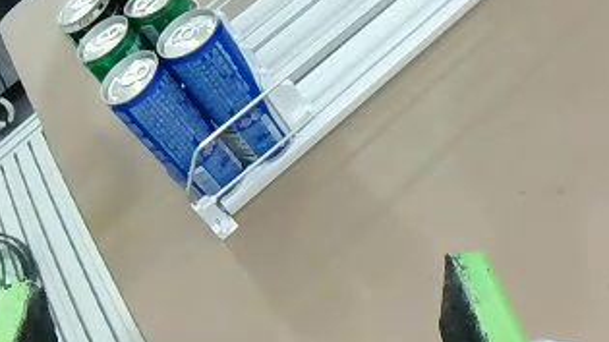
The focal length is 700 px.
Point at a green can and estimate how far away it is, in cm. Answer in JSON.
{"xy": [113, 39], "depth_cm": 55.7}
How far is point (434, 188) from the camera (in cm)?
49.7
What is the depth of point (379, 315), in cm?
44.8
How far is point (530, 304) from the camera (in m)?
0.404
